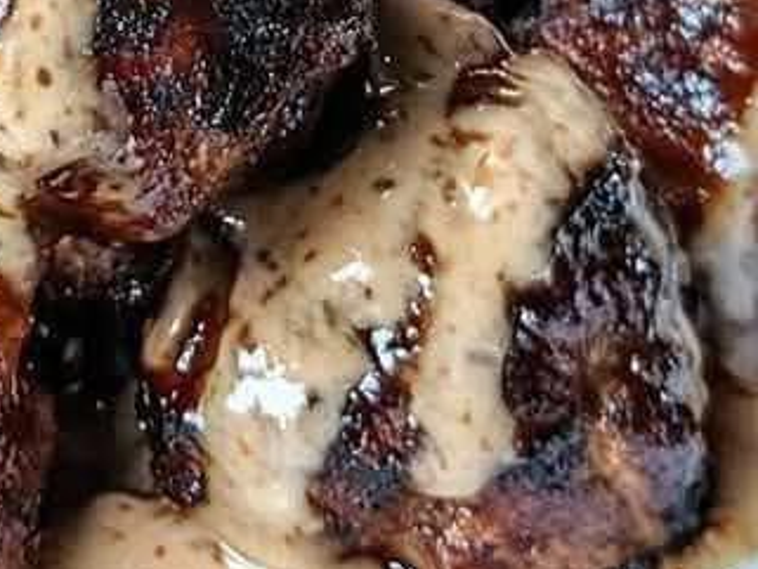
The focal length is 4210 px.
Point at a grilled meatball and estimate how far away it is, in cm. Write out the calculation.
Pixel: (442, 341)
Endpoints: (400, 567), (499, 38)
Size in the image = sqrt((499 - 400)^2 + (567 - 38)^2) = 538 px
True size: about 4.0 cm
Distance = focal length * true size / size in the image = 4210 * 4.0 / 538 = 31.3 cm
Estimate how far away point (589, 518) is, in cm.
31.3
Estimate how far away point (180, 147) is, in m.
0.30
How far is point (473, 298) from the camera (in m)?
0.31
